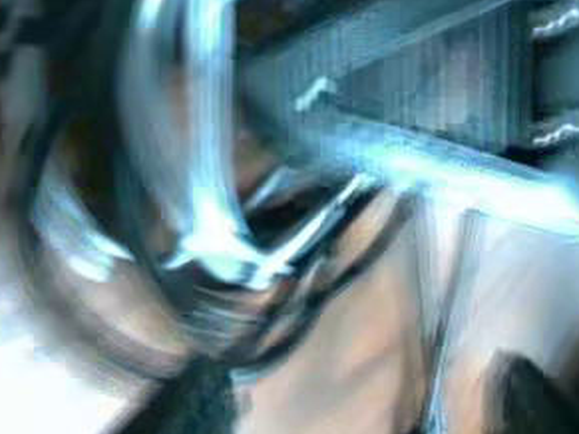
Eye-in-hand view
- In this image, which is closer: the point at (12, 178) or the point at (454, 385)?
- The closer one is the point at (12, 178).
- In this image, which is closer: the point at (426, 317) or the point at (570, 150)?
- The closer one is the point at (570, 150).
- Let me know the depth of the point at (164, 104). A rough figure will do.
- About 14cm from the camera.
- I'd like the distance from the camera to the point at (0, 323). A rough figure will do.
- It's about 13cm away.
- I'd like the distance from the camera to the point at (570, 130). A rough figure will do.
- I'd estimate 12cm.
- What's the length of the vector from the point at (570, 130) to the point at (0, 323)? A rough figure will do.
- About 12cm, straight-line.
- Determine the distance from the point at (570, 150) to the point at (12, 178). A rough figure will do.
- I get 11cm.
